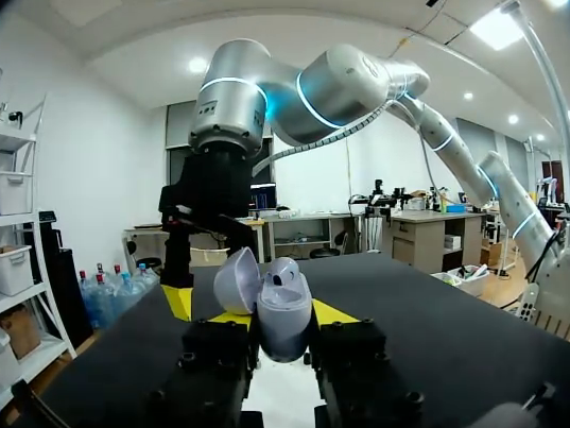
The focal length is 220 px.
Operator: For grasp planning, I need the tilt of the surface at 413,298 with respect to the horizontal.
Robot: About 0 degrees
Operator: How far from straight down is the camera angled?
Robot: About 86 degrees
